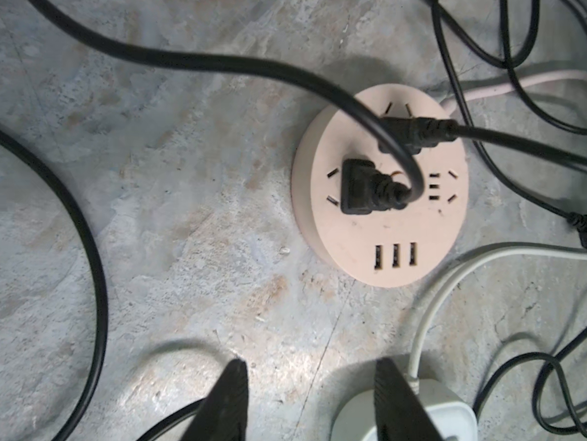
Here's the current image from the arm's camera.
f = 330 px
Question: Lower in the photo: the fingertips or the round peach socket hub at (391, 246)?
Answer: In the photo, the fingertips appear lower than the round peach socket hub at (391, 246).

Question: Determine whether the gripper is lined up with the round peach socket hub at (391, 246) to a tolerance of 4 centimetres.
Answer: no

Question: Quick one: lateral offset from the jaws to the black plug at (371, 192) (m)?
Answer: 0.029 metres to the right, approximately.

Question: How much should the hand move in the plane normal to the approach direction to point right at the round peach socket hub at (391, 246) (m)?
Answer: It's 0.046 metres to the right and 0.028 metres down in the gripper's frame.

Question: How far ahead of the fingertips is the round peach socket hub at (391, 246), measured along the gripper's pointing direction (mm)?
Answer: About 91 millimetres, forward only.

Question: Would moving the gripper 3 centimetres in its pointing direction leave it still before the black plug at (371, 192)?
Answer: yes

